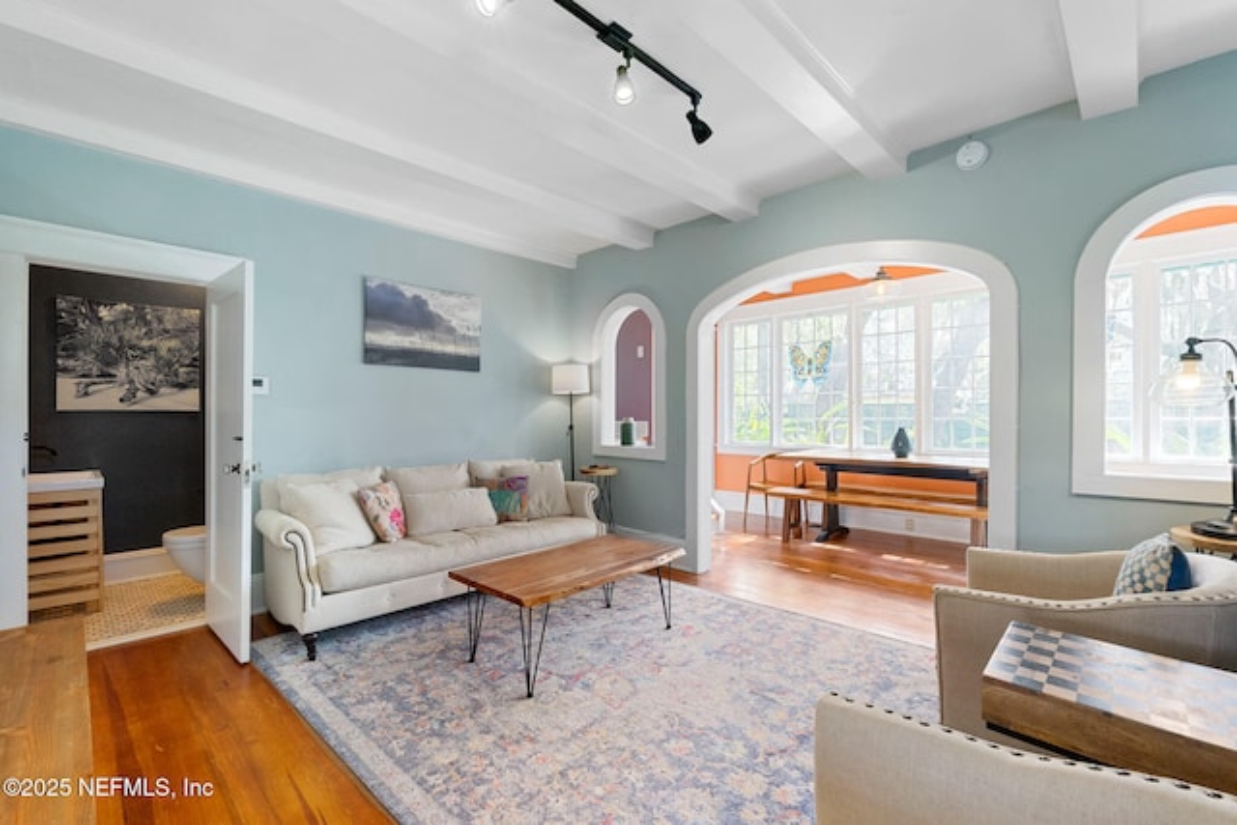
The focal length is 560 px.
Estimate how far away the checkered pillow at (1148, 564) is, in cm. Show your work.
Opposite edges: (1114, 583), (1193, 583)
Physical size ≈ 23.5 cm
Size in pixels = 1193 − 1114 = 79 px
Distance from the camera = focal length × physical size ÷ size in pixels = 560 × 23.5 ÷ 79 = 166.6 cm
